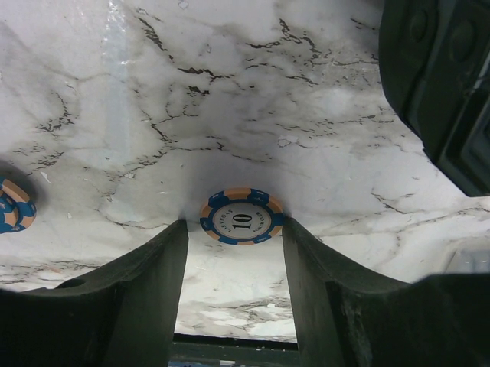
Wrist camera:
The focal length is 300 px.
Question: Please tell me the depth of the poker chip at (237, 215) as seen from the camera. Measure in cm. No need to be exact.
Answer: The poker chip at (237, 215) lies at roughly 14 cm from the camera.

